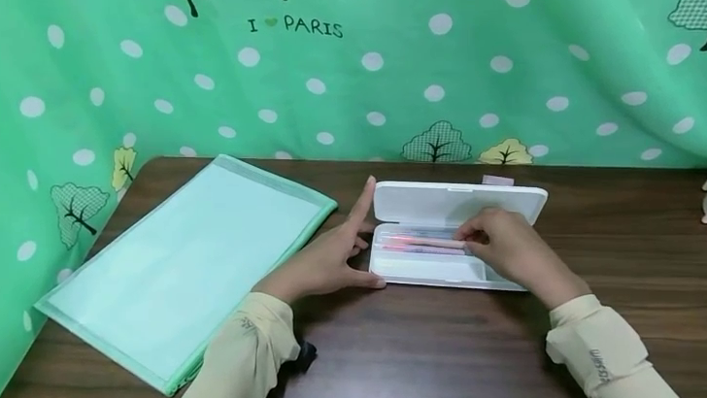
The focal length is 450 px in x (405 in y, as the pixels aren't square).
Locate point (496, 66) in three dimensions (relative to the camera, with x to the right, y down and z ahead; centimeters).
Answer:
(17.4, -17.9, 54.5)

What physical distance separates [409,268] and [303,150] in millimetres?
281

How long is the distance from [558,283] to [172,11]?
1.730ft

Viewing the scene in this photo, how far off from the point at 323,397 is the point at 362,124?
0.392 metres

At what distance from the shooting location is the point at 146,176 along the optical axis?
730 mm

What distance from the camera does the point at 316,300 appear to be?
561mm

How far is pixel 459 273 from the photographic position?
547mm

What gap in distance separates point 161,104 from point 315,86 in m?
0.235

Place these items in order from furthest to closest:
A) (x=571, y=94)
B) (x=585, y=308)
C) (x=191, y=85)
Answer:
(x=191, y=85), (x=571, y=94), (x=585, y=308)

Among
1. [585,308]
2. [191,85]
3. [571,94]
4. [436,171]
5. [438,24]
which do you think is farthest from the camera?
[436,171]

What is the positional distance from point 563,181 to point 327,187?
359mm

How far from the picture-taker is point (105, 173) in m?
0.654

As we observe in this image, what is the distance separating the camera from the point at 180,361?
499 mm

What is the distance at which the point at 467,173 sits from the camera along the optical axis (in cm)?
67.7

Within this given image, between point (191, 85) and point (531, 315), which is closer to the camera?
point (531, 315)

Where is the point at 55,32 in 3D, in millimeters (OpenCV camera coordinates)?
(-335, -209, 517)

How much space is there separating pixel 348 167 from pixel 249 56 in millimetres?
242

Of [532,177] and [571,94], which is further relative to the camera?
[532,177]

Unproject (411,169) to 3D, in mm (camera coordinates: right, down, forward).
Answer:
(91, -51, 700)

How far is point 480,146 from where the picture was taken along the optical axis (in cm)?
66.3

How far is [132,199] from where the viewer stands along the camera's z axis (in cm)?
69.0

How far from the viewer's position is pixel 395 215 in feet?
1.949

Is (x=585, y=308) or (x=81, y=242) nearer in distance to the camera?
(x=585, y=308)
